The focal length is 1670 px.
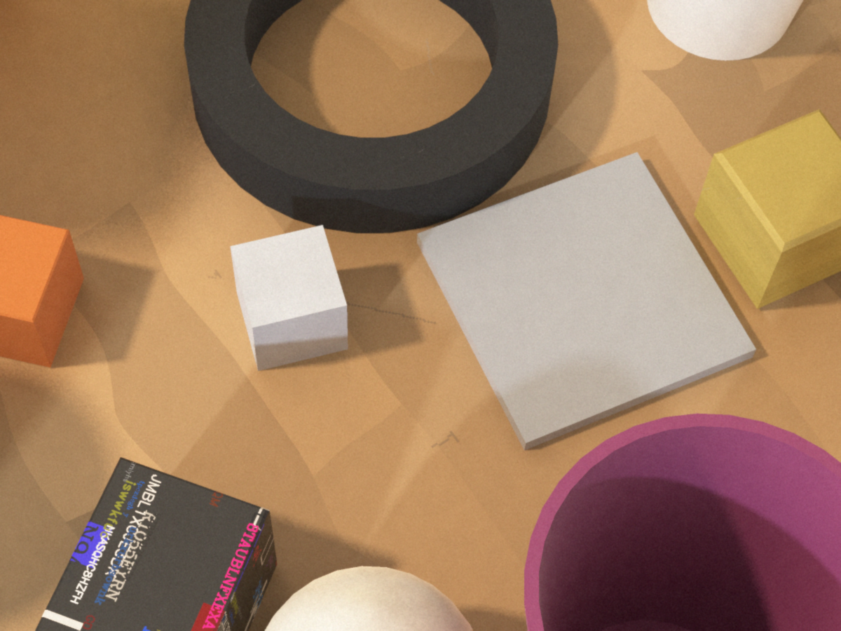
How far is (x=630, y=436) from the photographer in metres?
0.354

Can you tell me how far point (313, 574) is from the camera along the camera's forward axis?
0.442 meters

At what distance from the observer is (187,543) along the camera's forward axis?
0.402 m

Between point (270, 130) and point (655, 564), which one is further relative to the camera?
point (270, 130)

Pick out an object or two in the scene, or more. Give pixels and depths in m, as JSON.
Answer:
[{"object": "tile", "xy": [583, 299], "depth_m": 0.478}, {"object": "block", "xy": [777, 207], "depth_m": 0.458}]

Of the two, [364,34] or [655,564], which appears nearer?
[655,564]

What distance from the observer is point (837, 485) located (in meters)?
0.353

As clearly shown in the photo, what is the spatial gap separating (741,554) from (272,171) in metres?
0.174

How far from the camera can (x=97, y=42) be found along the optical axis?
52.2cm

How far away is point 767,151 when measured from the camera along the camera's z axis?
46.7cm

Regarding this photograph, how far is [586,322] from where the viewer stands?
0.474 metres

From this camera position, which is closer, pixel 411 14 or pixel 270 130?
pixel 270 130

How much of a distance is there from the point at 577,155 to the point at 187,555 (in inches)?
7.18

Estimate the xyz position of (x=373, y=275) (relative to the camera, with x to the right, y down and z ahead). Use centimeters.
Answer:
(-1.4, -1.2, 48.5)

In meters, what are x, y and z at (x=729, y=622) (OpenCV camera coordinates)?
(0.078, 0.077, 0.418)

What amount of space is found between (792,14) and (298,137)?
16.0 centimetres

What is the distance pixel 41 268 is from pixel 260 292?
0.059 meters

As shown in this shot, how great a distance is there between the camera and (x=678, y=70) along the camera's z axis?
523mm
